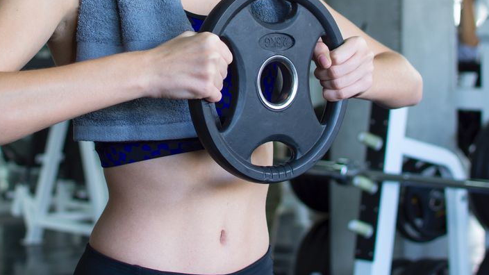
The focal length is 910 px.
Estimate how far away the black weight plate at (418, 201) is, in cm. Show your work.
Endpoints: (419, 160), (419, 243)
Real size ≈ 28.9 cm
Size in pixels = 243 - 160 = 83 px
Depth = focal length * real size / size in pixels = 910 * 28.9 / 83 = 316.9 cm
